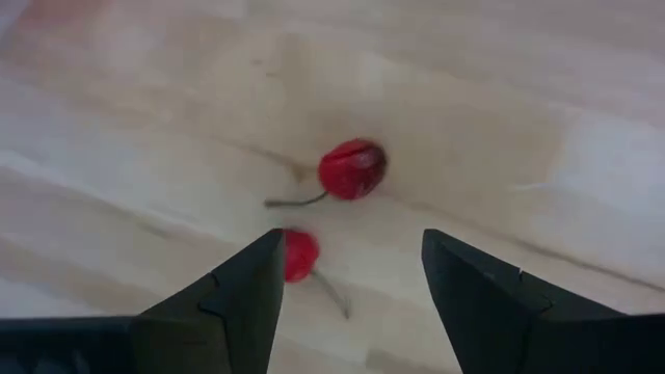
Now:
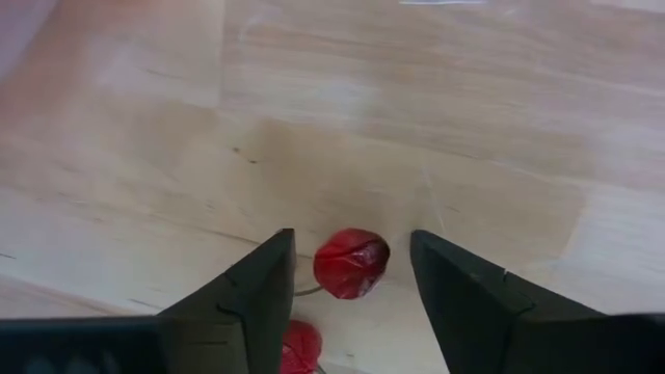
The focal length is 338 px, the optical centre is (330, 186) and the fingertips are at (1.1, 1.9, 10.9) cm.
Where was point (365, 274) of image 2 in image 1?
[364, 175]
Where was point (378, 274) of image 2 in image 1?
[376, 182]
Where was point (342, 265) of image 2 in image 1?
[344, 168]
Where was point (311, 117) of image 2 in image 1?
[327, 33]
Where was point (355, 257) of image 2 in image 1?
[357, 159]
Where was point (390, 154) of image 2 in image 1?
[394, 72]
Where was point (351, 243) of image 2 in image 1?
[353, 147]
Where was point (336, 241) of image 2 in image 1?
[339, 149]
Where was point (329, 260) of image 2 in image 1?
[333, 164]
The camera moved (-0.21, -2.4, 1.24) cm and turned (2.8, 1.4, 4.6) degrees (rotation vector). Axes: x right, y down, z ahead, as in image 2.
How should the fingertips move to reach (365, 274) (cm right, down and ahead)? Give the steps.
In image 1: (364, 175)
Lens distortion: small
With the camera's turn undone = (364, 175) rotated by (-2.8, -1.4, -4.6) degrees = (355, 189)
Shift in y = 189 - 274 = -85 px
Pixels from centre = 189 - 186 = 3 px
Depth = (focal length · move down - pixels from centre · move ahead) / shift = (338 · (-2.4) - 3 · 1.24) / (-85) = (-811.2 - 3.72) / (-85) = -814.92 / (-85) = 9.6 cm
Right of the camera = (x - centre x) · depth / focal length = (365 - 330) · 9.6 / 338 = 1.0 cm
Down from the camera = (y - centre y) · depth / focal length = (274 - 186) · 9.6 / 338 = 2.5 cm
Offset = (right, down, depth) - fingertips = (1.0, 2.5, 9.6) - (1.1, 1.9, 10.9) = (-0.1, 0.6, -1.3) cm
Is that point where the fingertips would close? yes
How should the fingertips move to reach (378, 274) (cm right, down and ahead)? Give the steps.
In image 1: (376, 182)
Lens distortion: small
With the camera's turn undone = (376, 182) rotated by (-2.8, -1.4, -4.6) degrees = (368, 195)
Shift in y = 195 - 274 = -79 px
Pixels from centre = 195 - 186 = 9 px
Depth = (focal length · move down - pixels from centre · move ahead) / shift = (338 · (-2.4) - 9 · 1.24) / (-79) = (-811.2 - 11.16) / (-79) = -822.36 / (-79) = 10.4 cm
Right of the camera = (x - centre x) · depth / focal length = (378 - 330) · 10.4 / 338 = 1.5 cm
Down from the camera = (y - centre y) · depth / focal length = (274 - 186) · 10.4 / 338 = 2.7 cm
Offset = (right, down, depth) - fingertips = (1.5, 2.7, 10.4) - (1.1, 1.9, 10.9) = (0.4, 0.8, -0.5) cm
Is that point where the fingertips would close? yes
